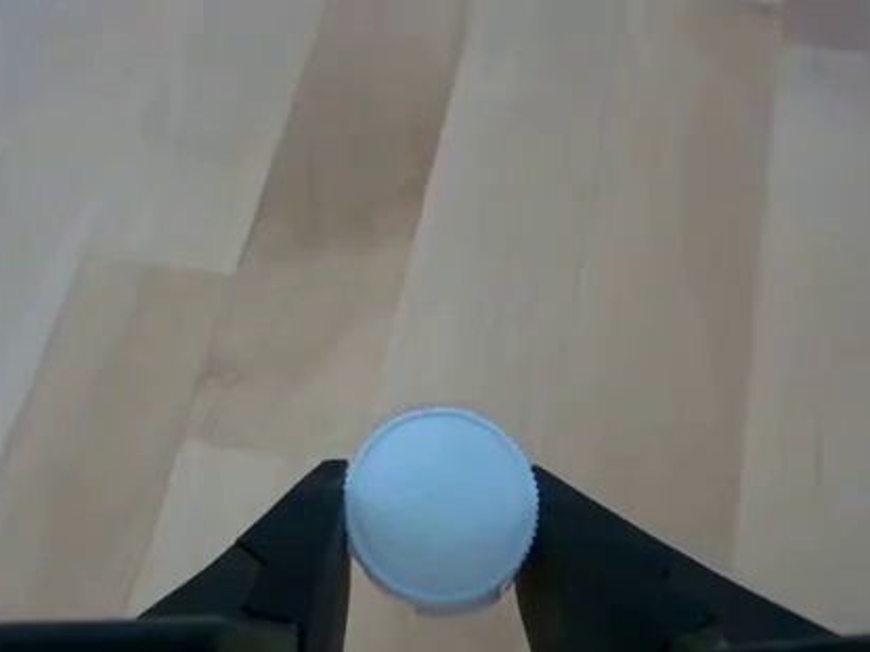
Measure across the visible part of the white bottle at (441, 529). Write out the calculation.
Actual size ≈ 2.9 cm
Opposite edges: (441, 407), (441, 611)
Size in pixels = 611 - 407 = 204 px
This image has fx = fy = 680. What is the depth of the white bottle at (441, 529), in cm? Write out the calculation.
Depth = focal length · actual size / size in pixels = 680 · 2.9 / 204 = 9.7 cm
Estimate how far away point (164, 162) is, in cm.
20.8
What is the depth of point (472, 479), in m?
0.096
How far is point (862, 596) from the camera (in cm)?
15.6
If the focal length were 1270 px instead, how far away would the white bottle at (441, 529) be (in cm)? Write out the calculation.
Depth = focal length · actual size / size in pixels = 1270 · 2.9 / 204 = 18.1 cm
